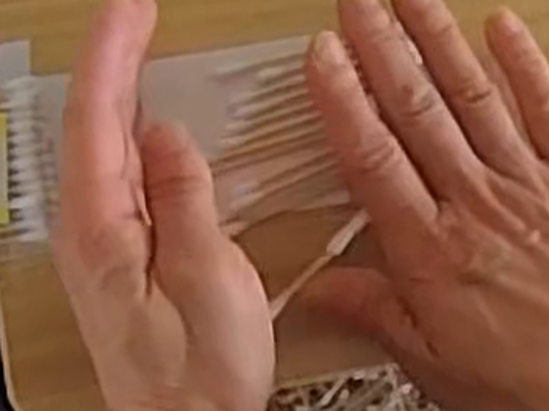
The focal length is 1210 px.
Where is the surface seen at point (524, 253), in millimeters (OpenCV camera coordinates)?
(79, 15, 388)

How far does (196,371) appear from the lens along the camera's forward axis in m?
0.355

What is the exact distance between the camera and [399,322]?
405mm

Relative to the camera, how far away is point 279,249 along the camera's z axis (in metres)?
0.431

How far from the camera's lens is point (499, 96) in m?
0.411

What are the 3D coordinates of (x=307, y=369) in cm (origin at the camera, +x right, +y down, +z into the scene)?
(1.1, 5.7, 42.6)

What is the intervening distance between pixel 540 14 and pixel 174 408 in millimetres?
199

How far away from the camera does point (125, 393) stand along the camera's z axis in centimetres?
36.3

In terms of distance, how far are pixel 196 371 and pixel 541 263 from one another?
4.53 inches

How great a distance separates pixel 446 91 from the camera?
0.412 m

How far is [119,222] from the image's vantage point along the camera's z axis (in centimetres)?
36.0

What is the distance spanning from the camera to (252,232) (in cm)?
43.0

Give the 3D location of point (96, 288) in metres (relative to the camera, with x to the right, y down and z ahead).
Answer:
(-0.053, 0.024, 0.357)

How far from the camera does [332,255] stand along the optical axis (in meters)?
0.427

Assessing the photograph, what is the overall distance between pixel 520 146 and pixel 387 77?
1.98 inches

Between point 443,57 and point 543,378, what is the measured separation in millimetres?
111

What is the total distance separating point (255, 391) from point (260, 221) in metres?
0.083
